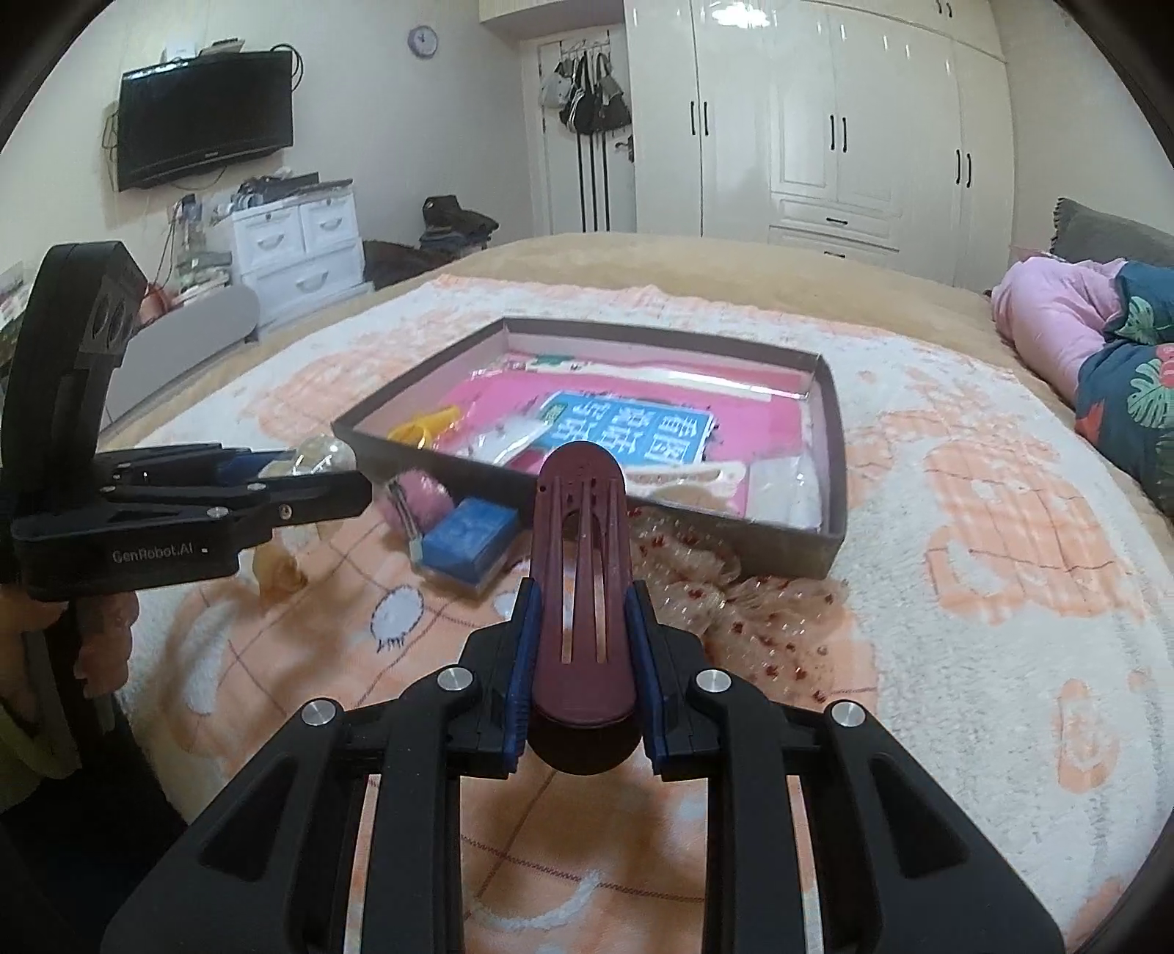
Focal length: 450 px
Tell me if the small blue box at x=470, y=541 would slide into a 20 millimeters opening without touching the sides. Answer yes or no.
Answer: No
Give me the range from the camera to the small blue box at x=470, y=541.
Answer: Maybe 18.7 centimeters.
